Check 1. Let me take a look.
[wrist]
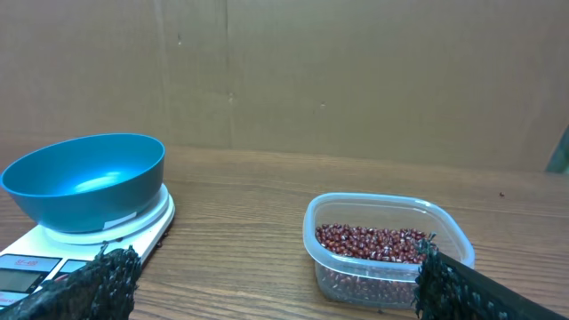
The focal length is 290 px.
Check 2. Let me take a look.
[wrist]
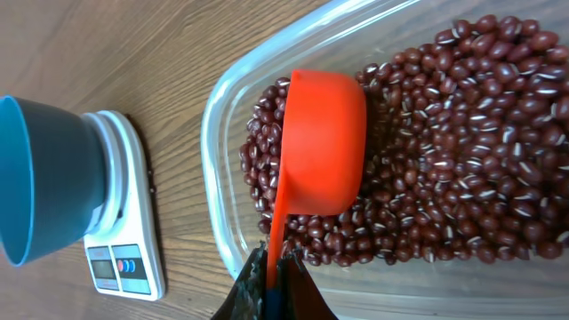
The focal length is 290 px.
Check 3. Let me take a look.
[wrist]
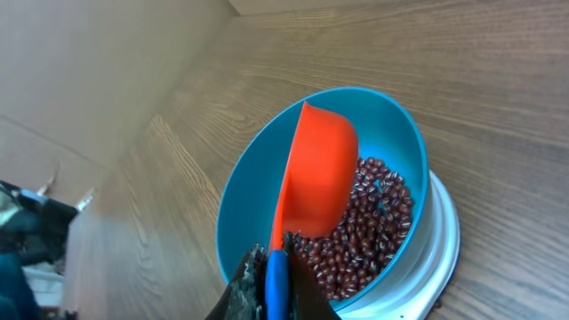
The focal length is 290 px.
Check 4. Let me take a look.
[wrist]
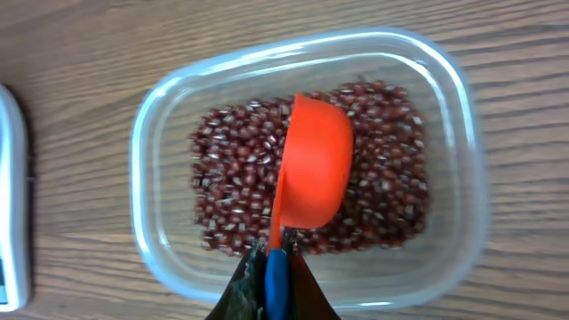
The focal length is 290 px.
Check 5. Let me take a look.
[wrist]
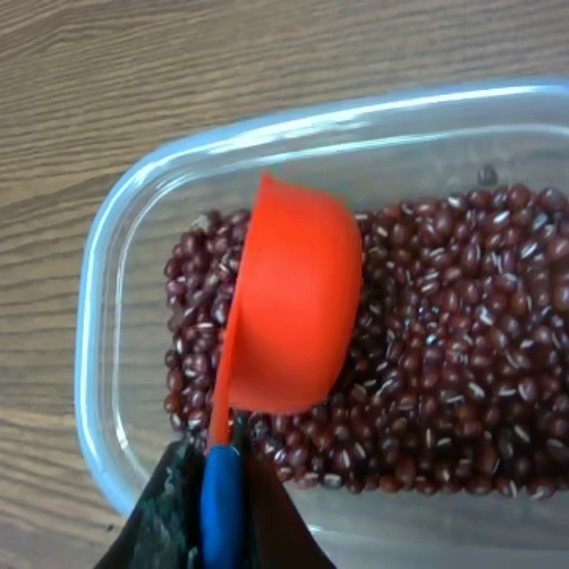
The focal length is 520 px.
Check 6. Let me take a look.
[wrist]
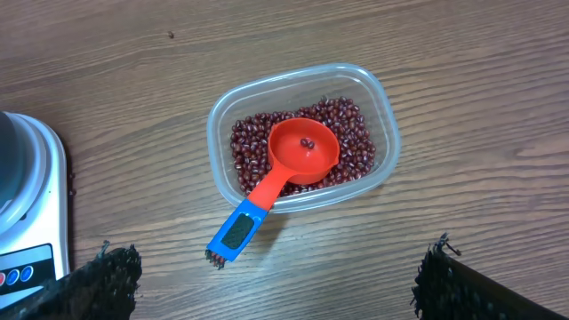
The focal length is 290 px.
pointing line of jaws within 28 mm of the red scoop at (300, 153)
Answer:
no
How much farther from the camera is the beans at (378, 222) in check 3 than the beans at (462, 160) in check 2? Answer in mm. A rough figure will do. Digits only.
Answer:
94
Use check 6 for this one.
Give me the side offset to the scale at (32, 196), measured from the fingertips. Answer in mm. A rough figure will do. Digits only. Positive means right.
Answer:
-256
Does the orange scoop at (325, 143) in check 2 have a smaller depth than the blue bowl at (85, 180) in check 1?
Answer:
yes
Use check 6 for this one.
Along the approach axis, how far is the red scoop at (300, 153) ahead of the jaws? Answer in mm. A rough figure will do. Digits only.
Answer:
187
